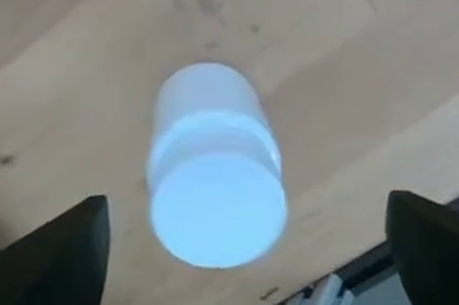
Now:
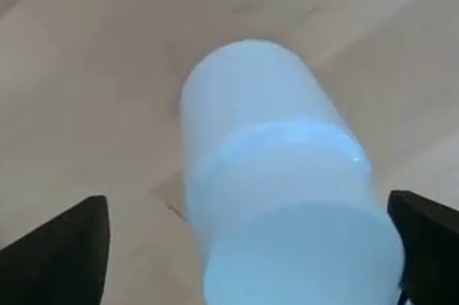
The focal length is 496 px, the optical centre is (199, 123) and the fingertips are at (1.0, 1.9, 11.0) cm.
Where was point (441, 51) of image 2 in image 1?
[360, 83]
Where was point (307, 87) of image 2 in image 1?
[246, 100]
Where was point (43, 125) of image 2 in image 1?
[57, 126]
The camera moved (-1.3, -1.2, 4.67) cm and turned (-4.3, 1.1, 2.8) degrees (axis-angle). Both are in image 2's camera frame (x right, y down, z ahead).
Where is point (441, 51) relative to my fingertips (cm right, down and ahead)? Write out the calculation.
Match in image 1: (360, 83)
Lens distortion: small
With the camera's turn undone = (360, 83) rotated by (4.3, -1.1, -2.8) degrees = (348, 38)
Shift in x = 348 - 441 = -93 px
Pixels from centre = 348 - 199 = 149 px
Depth = (focal length * move right - pixels from centre * move ahead) / shift = (496 * (-1.3) - 149 * 4.67) / (-93) = (-644.8 - 695.83) / (-93) = -1340.63 / (-93) = 14.4 cm
Right of the camera = (x - centre x) * depth / focal length = (441 - 199) * 14.4 / 496 = 7.0 cm
Down from the camera = (y - centre y) * depth / focal length = (51 - 123) * 14.4 / 496 = -2.1 cm
From the fingertips = (right, down, depth) - fingertips = (7.0, -2.1, 14.4) - (1.0, 1.9, 11.0) = (6.0, -4.0, 3.4) cm
Would closing now pinch that exact spot? no
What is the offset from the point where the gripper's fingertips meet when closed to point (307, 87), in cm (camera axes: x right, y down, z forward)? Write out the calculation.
Match in image 1: (246, 100)
Lens distortion: small
With the camera's turn undone = (246, 100) rotated by (4.3, -1.1, -2.8) degrees = (235, 61)
Shift in x = 235 - 307 = -72 px
Pixels from centre = 235 - 199 = 36 px
Depth = (focal length * move right - pixels from centre * move ahead) / shift = (496 * (-1.3) - 36 * 4.67) / (-72) = (-644.8 - 168.12) / (-72) = -812.92 / (-72) = 11.3 cm
Right of the camera = (x - centre x) * depth / focal length = (307 - 199) * 11.3 / 496 = 2.5 cm
Down from the camera = (y - centre y) * depth / focal length = (87 - 123) * 11.3 / 496 = -0.8 cm
From the fingertips = (right, down, depth) - fingertips = (2.5, -0.8, 11.3) - (1.0, 1.9, 11.0) = (1.5, -2.7, 0.3) cm
Would closing now pinch that exact spot? no
